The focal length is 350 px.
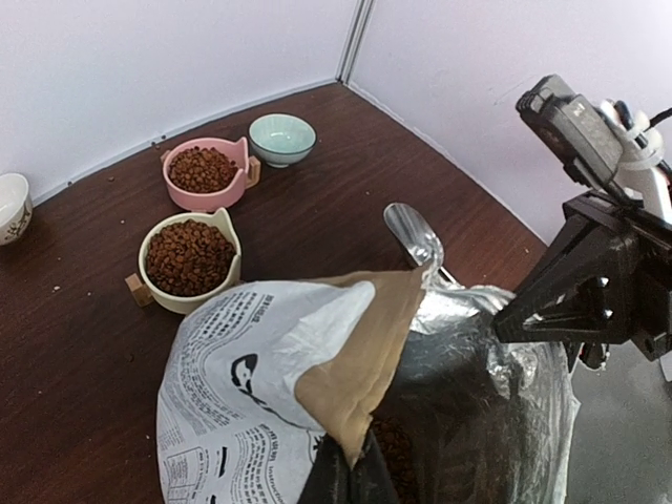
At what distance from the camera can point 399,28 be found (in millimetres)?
689

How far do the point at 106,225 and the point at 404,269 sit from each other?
1.491 ft

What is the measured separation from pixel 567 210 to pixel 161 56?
60.3cm

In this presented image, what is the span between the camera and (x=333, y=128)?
686 millimetres

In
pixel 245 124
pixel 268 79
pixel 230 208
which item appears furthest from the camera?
pixel 268 79

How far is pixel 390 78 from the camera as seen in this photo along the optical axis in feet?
2.570

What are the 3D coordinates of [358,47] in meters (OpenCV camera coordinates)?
(0.034, -0.546, 0.784)

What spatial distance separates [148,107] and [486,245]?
0.655 metres

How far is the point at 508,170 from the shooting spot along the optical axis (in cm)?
70.9

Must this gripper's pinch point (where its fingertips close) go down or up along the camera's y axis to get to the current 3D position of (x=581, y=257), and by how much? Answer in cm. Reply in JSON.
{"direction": "up", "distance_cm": 5.6}

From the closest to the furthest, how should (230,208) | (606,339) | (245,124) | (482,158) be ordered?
1. (606,339)
2. (230,208)
3. (245,124)
4. (482,158)

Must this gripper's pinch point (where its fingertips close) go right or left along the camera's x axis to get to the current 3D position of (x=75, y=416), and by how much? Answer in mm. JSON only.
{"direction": "left", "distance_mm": 308}

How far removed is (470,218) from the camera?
63.7 centimetres

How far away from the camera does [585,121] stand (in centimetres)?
12.1

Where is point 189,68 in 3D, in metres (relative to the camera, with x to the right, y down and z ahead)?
(-0.276, -0.345, 0.522)

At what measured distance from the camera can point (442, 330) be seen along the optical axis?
0.185m

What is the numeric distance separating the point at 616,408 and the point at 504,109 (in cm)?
63.0

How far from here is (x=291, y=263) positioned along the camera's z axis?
485mm

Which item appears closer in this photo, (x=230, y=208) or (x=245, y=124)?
(x=230, y=208)

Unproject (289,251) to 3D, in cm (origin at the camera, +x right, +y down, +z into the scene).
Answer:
(-7.9, -1.7, 49.3)

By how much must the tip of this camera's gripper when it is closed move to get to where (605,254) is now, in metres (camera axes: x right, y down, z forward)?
(0.121, -0.057, 0.042)

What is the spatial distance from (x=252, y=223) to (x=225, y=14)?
383 mm

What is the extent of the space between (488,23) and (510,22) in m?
0.047

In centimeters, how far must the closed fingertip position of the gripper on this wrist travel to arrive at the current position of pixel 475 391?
13.1

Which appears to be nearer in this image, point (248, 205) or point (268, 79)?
point (248, 205)

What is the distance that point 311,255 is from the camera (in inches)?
19.69

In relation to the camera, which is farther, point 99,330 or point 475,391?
point 99,330
